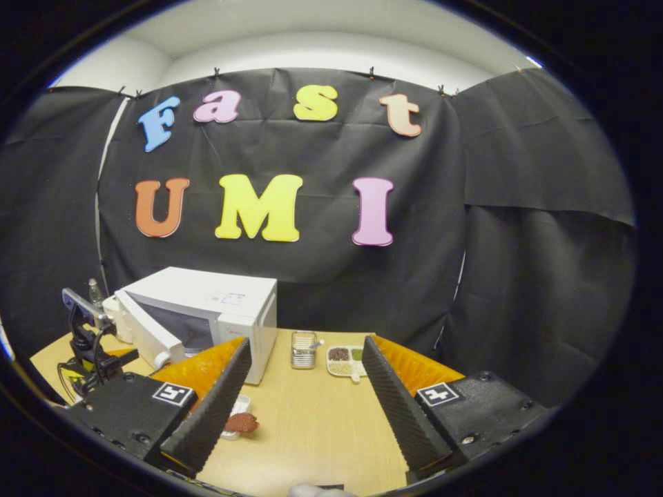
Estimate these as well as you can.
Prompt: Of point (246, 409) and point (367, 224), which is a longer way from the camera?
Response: Point (367, 224)

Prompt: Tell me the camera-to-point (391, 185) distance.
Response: 0.851 metres

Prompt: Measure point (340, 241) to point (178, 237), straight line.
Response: 0.720 metres

